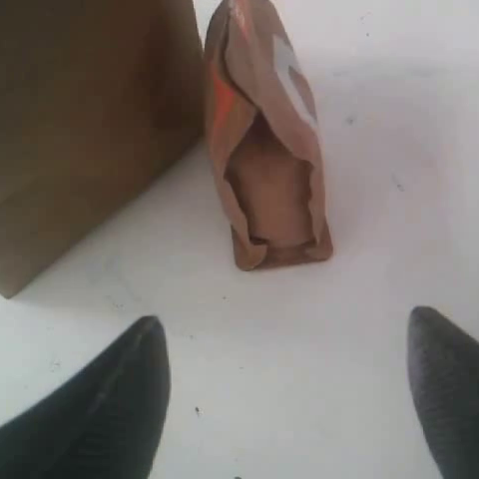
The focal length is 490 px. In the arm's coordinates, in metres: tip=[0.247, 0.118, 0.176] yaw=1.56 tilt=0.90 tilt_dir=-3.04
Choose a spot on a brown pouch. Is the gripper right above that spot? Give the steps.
Brown pouch: pixel (260, 105)
Where the gripper would land: (312, 445)
Error right in the image ≈ -0.013 m
Error up in the image ≈ 0.121 m
Image right, in the arm's axes = (cos(yaw), sin(yaw)) = (cos(1.56), sin(1.56)) = (0.011, 1.000)
Image up, in the arm's axes = (-sin(yaw), cos(yaw)) = (-1.000, 0.011)
Move = error right * image right + error up * image up = -0.013 * (0.011, 1.000) + 0.121 * (-1.000, 0.011) = (-0.121, -0.012) m
Goal = tip + move = (0.247, 0.118) + (-0.121, -0.012) = (0.126, 0.106) m
Distance to move = sqrt((-0.121)^2 + (-0.012)^2) = 0.122 m
Lined up (within 0.02 m)? 0.122 >= 0.02, so no
